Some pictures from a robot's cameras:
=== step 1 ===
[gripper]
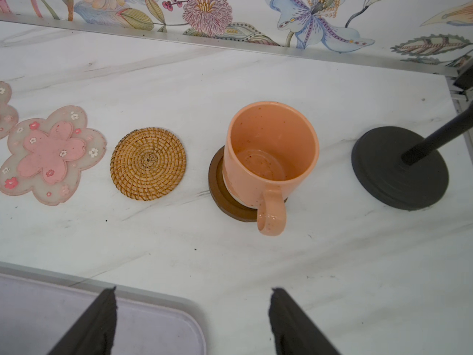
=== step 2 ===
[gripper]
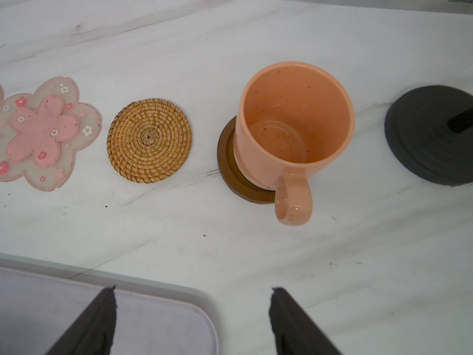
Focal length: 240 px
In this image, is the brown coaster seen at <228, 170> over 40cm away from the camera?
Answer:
No
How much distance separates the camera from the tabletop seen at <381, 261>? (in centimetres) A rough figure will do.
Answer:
Approx. 28cm
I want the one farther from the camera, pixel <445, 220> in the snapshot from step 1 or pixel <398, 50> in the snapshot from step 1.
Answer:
Pixel <398, 50> in the snapshot from step 1
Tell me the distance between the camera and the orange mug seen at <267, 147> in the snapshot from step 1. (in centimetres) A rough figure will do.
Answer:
Approx. 33cm
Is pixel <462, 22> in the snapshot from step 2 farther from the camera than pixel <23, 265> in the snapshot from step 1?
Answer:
Yes
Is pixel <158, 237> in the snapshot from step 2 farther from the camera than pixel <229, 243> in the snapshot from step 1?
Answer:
No
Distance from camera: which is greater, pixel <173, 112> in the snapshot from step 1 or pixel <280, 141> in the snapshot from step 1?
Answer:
Pixel <173, 112> in the snapshot from step 1
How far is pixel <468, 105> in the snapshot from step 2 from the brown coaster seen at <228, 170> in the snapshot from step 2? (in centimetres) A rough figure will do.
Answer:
Approx. 28cm
